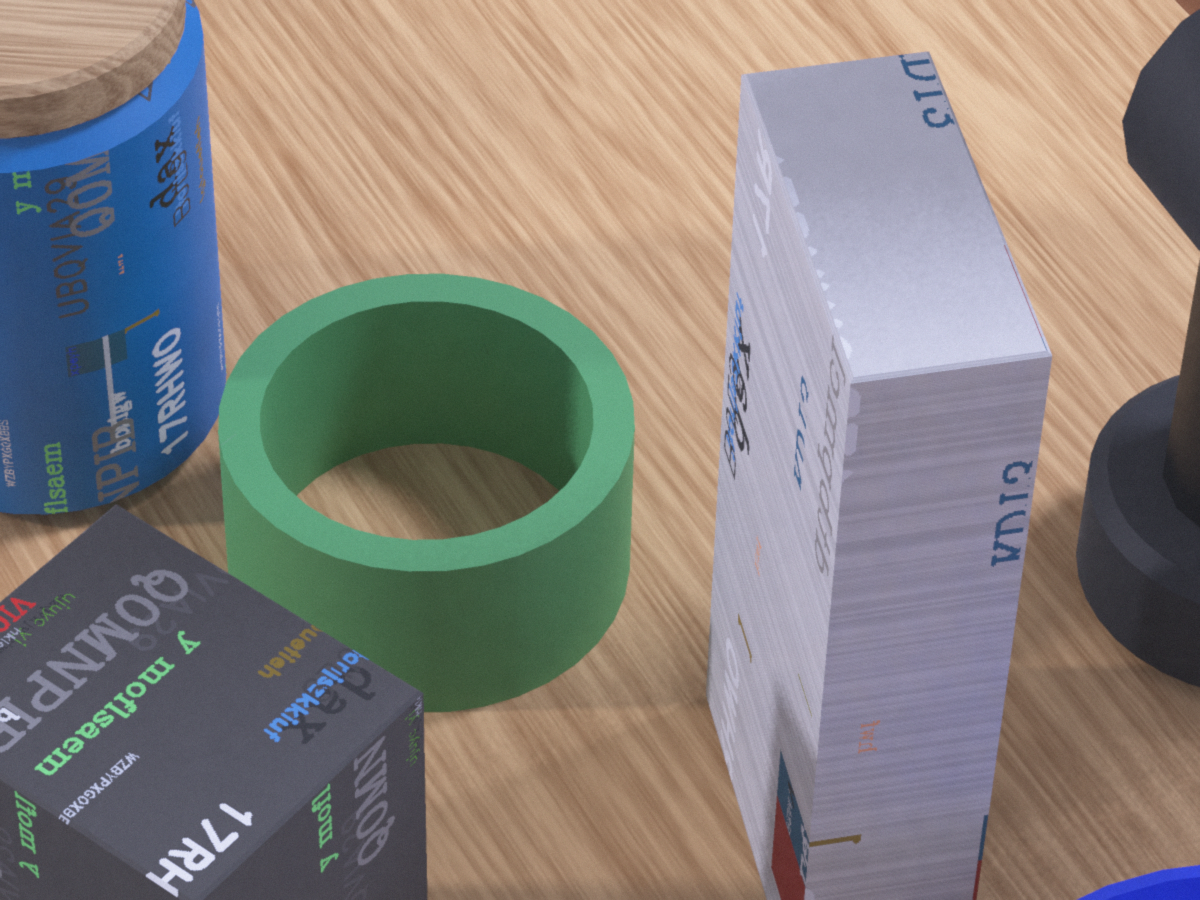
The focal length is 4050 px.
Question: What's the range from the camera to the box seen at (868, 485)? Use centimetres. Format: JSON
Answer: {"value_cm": 75.6}

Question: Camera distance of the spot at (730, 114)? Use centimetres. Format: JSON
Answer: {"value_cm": 106.8}

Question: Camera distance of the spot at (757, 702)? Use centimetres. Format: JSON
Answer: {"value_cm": 86.7}

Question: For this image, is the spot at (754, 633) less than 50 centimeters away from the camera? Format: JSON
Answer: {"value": false}

